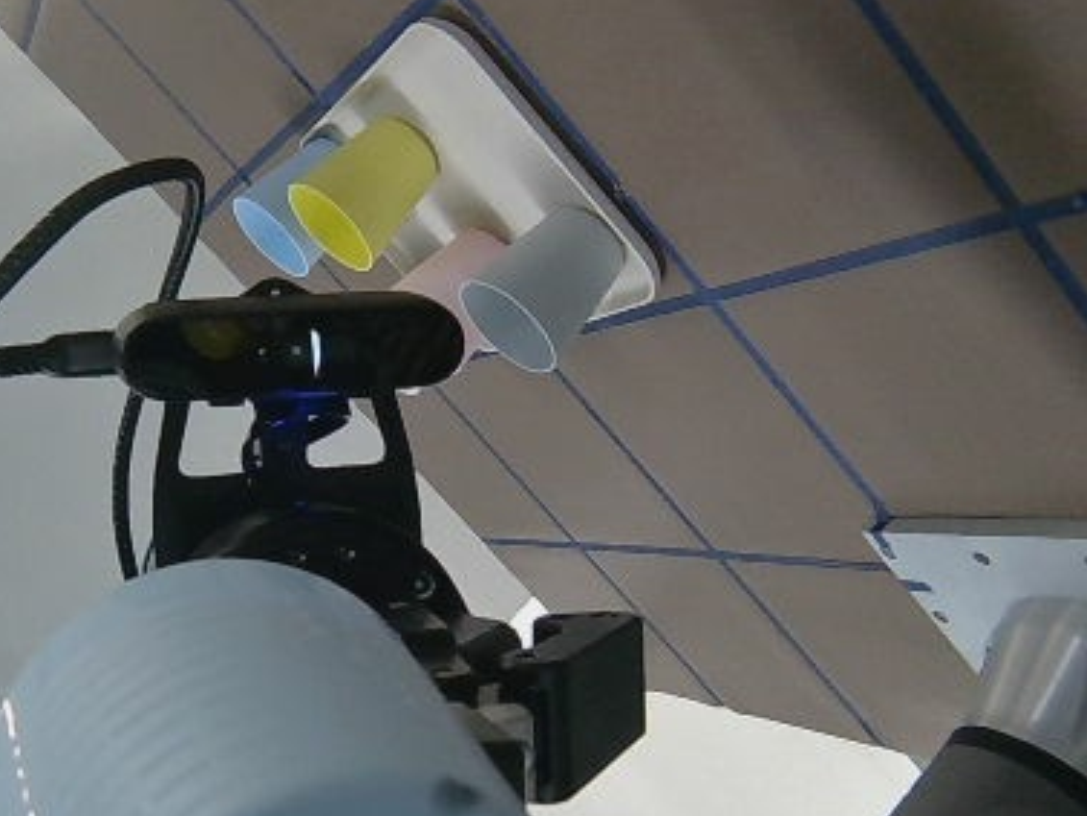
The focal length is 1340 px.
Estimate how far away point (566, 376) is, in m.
1.04
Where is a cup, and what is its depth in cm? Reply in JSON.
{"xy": [364, 188], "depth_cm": 88.8}
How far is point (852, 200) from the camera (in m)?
0.65
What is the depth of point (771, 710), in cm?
127.8
